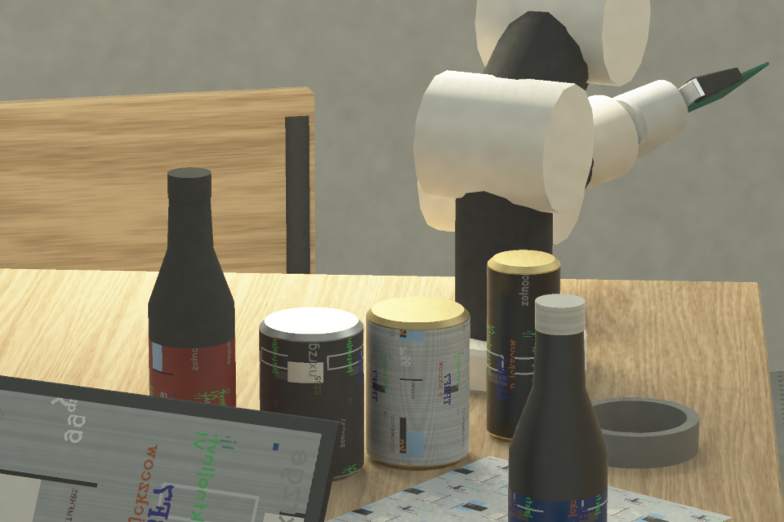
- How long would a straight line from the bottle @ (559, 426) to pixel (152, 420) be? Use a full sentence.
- Between the bottle @ (559, 426) and pixel (152, 420), the distance is 0.24 metres.
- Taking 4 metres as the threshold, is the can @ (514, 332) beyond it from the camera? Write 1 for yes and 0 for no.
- 0
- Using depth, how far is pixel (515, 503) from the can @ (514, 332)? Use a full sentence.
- The actual distance between pixel (515, 503) and the can @ (514, 332) is close to 0.44 metres.
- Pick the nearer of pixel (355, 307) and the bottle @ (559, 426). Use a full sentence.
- Weighing pixel (355, 307) against the bottle @ (559, 426) for camera distance, the nearer is the bottle @ (559, 426).
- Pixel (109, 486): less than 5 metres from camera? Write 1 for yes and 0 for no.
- 1
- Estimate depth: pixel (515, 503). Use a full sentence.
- The photo places pixel (515, 503) at a depth of 2.17 metres.
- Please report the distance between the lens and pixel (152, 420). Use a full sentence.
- The z-distance from the camera to pixel (152, 420) is 2.12 metres.
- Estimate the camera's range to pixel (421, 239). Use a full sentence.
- By my estimate, pixel (421, 239) is 5.75 metres from the camera.
